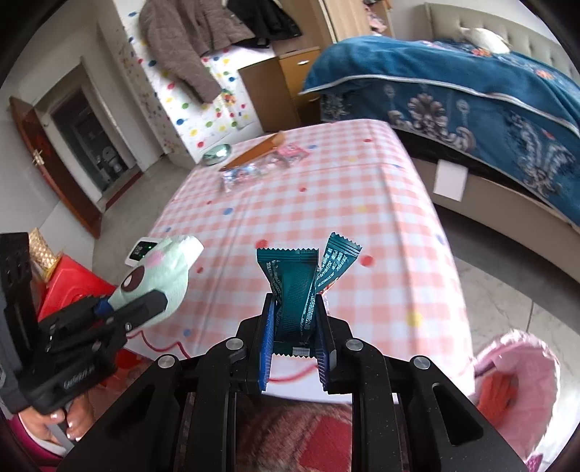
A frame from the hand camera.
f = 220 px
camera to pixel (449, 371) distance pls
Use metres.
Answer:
roughly 0.119 m
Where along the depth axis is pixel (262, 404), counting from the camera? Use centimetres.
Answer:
roughly 14.5 cm
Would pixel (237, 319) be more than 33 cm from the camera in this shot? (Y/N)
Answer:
N
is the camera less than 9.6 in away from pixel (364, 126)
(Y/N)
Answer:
N
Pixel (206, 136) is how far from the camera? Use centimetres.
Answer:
roughly 133.5 cm
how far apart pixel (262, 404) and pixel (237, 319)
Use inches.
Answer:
roughly 3.2 in
